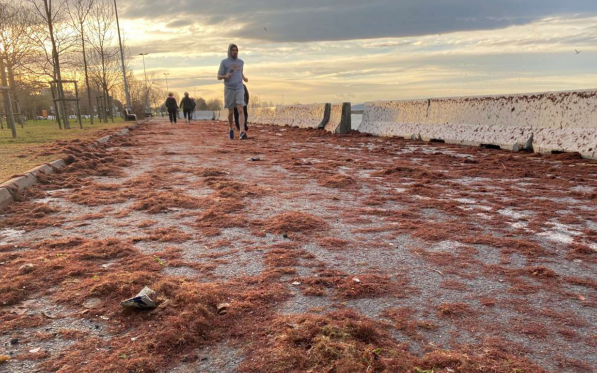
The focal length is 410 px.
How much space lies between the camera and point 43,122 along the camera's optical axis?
36.2 m

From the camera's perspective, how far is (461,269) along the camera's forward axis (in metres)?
2.69

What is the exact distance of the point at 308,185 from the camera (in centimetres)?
554

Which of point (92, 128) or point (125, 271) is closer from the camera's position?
point (125, 271)

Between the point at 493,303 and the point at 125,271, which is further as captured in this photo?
the point at 125,271

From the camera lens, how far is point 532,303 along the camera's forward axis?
2215mm

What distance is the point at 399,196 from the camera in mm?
4751

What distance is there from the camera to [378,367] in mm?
1655

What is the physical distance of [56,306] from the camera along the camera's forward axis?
2.24 meters

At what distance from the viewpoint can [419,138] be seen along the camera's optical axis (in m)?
11.0

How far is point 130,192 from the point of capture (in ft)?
17.0

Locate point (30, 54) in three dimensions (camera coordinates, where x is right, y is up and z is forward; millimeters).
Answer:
(-13339, 6553, 20703)

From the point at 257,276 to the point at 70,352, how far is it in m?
1.09

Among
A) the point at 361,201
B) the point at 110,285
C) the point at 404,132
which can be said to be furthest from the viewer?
the point at 404,132

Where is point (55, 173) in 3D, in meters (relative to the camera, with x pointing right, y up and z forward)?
(-3.73, 0.20, 6.36)

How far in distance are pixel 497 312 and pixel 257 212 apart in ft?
8.17

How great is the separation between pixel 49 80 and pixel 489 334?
20200 mm

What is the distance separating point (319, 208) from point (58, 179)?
4041 millimetres

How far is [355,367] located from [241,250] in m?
1.61

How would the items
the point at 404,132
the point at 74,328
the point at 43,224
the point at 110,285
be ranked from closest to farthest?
the point at 74,328, the point at 110,285, the point at 43,224, the point at 404,132

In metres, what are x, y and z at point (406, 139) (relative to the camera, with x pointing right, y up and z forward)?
(2.97, 1.28, 11.35)

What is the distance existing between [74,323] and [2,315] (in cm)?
41

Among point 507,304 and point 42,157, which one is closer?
point 507,304
